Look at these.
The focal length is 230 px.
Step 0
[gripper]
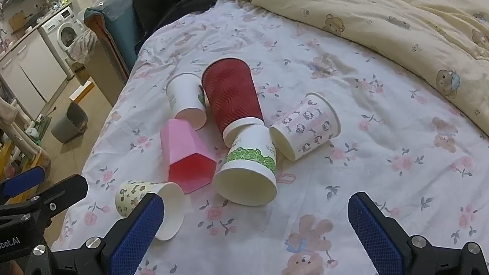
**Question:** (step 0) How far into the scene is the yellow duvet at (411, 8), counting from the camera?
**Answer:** Its depth is about 0.421 m.

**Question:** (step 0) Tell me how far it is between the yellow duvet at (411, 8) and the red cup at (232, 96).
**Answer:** 0.532 m or so.

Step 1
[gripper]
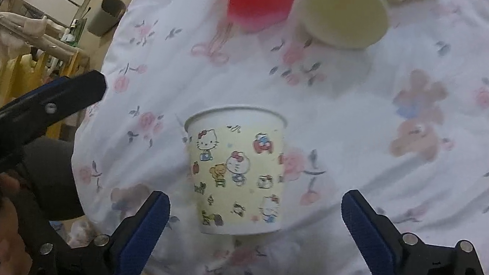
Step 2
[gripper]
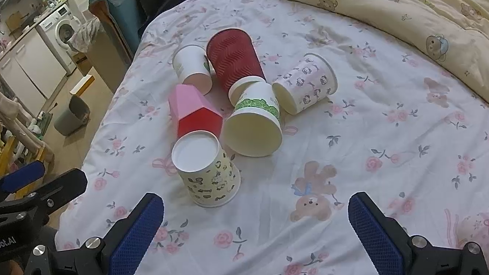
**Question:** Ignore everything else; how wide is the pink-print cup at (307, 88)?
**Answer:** Around 0.055 m, I'd say.

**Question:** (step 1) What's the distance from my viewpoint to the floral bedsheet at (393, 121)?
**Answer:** Close to 0.148 m.

